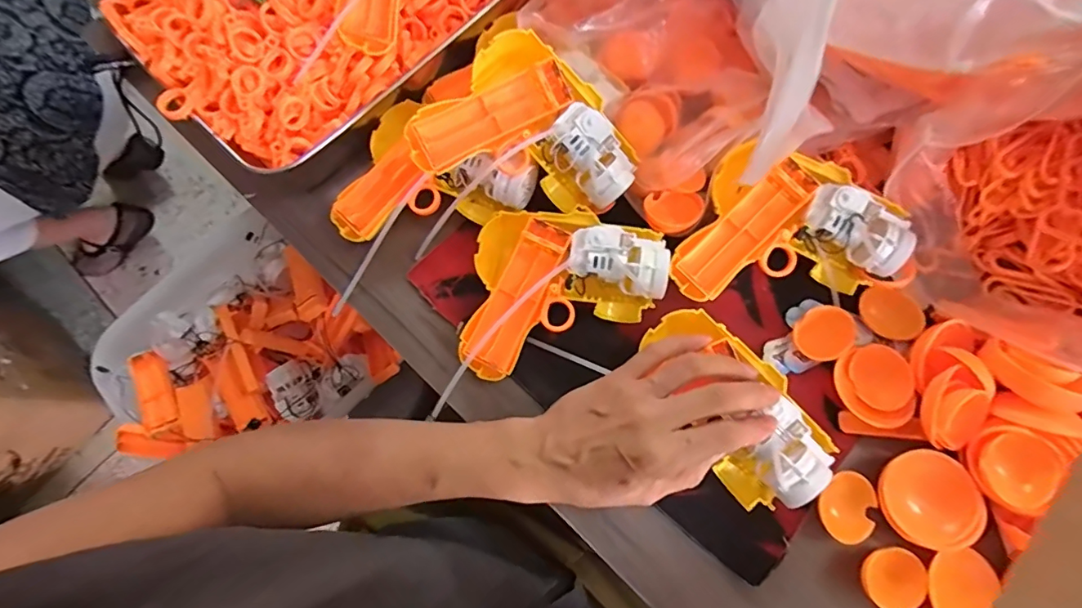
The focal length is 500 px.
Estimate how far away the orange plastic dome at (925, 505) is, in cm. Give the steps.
Opposite edges: (878, 499), (984, 499)
Physical size ≈ 6.8 cm
Size in pixels = 984 − 878 = 106 px
Depth = focal length × physical size ÷ size in pixels = 500 × 6.8 ÷ 106 = 32.1 cm
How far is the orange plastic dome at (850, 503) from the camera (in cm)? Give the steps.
Opposite edges: (847, 470), (847, 545)
Physical size ≈ 4.9 cm
Size in pixels = 545 − 470 = 75 px
Depth = focal length × physical size ÷ size in pixels = 500 × 4.9 ÷ 75 = 32.7 cm
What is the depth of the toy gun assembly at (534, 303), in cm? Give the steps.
Opposite edges: (428, 418), (660, 236)
Physical size ≈ 20.9 cm
Size in pixels = √((660 − 428)² + (418 − 236)²) = 295 px
Depth = focal length × physical size ÷ size in pixels = 500 × 20.9 ÷ 295 = 35.4 cm
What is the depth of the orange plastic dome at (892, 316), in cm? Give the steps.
Opposite edges: (859, 315), (925, 315)
Physical size ≈ 4.7 cm
Size in pixels = 925 − 859 = 66 px
Depth = focal length × physical size ÷ size in pixels = 500 × 4.7 ÷ 66 = 35.6 cm
